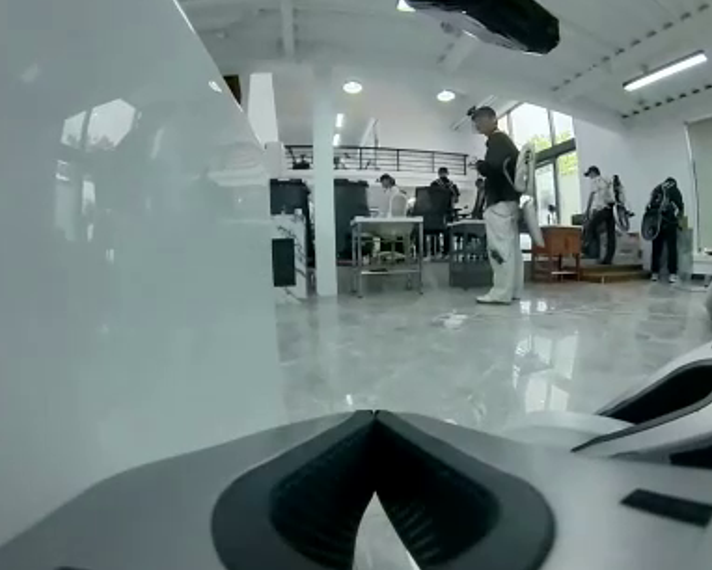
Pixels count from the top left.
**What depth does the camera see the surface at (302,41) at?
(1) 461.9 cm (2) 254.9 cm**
(2)

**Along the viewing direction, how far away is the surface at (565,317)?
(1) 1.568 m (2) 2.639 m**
(1)

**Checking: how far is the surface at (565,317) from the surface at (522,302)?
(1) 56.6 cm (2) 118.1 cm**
(1)

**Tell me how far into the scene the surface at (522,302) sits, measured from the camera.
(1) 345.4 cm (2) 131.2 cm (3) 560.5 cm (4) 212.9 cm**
(4)

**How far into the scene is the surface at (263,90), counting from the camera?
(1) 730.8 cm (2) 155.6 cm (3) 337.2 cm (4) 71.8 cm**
(3)

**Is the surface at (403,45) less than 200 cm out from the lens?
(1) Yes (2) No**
(2)

